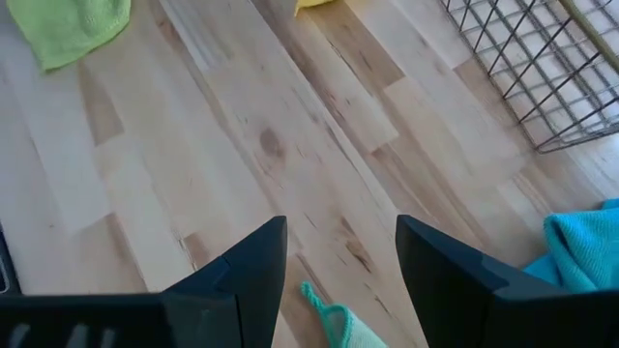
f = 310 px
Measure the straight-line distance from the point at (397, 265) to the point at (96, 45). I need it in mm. approximately 379 mm
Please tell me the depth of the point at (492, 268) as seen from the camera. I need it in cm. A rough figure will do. approximately 7 cm
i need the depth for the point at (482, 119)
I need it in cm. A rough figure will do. approximately 31 cm
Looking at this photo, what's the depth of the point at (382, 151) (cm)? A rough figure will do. approximately 30 cm
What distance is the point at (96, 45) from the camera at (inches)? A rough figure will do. approximately 13 in
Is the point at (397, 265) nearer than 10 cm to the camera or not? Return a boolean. false
